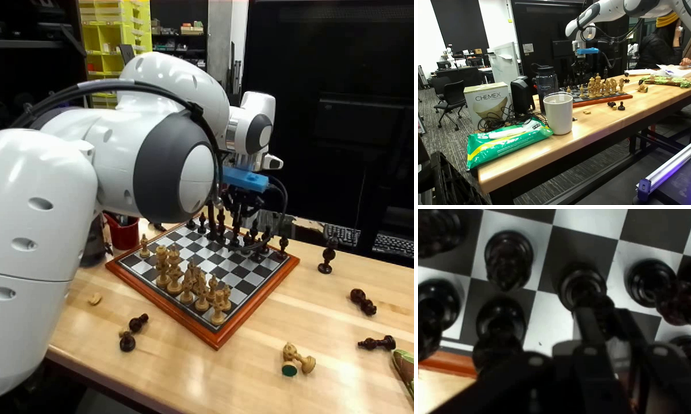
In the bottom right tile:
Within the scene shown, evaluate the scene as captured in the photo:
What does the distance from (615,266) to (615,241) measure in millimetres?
15

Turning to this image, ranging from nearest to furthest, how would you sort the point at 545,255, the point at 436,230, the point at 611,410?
the point at 611,410
the point at 436,230
the point at 545,255

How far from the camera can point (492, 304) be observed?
0.716 ft

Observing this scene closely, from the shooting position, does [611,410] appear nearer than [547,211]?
Yes

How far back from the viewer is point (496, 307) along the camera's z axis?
8.48 inches

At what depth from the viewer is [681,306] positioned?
6.76 inches

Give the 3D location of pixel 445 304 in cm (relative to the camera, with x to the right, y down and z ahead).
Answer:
(-6.1, -0.4, 20.9)

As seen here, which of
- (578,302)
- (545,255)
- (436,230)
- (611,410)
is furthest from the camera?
(545,255)

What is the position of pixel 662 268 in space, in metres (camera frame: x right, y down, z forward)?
(0.060, -0.024, 0.213)

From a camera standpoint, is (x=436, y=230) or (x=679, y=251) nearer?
(x=436, y=230)

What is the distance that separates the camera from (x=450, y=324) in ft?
0.713

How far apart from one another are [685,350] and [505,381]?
0.501 feet

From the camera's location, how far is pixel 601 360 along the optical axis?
0.405 feet

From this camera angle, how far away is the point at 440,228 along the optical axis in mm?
164

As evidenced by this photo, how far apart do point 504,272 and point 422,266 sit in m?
0.077

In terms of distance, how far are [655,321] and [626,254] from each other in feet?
0.150

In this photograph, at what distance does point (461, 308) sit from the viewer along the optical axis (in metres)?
0.222

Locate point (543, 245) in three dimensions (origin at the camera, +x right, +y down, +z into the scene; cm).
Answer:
(-0.6, -3.7, 21.4)

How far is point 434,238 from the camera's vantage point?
0.525 ft

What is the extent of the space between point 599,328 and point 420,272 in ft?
0.387

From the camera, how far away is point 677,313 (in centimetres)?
17.4

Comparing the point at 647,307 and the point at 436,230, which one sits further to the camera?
the point at 647,307
